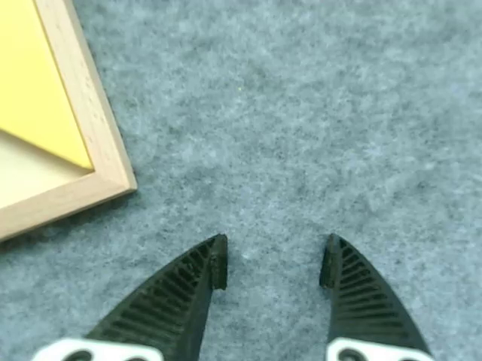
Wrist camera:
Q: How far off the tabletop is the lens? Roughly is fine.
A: The lens's height over the tabletop is 123 mm.
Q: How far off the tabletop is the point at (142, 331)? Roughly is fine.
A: Relative to the tabletop, the height of the point at (142, 331) is 46 mm.
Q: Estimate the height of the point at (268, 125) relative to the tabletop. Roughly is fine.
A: The point at (268, 125) is 0 mm above the tabletop.
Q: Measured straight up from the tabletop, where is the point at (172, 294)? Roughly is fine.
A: Relative to the tabletop, the height of the point at (172, 294) is 35 mm.
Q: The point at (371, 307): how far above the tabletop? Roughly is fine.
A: The point at (371, 307) is 36 mm above the tabletop.
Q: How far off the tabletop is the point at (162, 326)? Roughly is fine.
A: Relative to the tabletop, the height of the point at (162, 326) is 44 mm.
